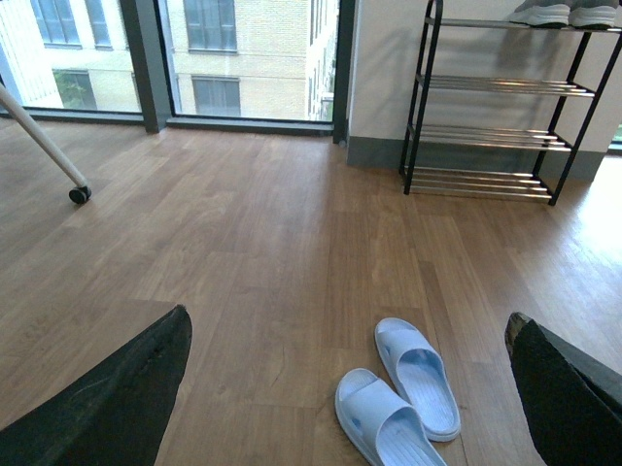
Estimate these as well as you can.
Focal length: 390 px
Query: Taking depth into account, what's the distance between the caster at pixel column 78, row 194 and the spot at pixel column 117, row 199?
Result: 0.115 m
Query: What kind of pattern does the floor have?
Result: It has a brown wood-grain plank pattern.
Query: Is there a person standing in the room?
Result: No, nobody is visible in the room.
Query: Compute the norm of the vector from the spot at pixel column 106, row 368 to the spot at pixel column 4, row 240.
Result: 1.209 m
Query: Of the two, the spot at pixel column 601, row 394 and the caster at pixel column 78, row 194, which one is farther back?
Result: the caster at pixel column 78, row 194
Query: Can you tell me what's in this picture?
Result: Two dark gripper fingers reach over a wooden floor where a pair of light blue slippers lies, with a metal rack holding shoes and large windows in the background.
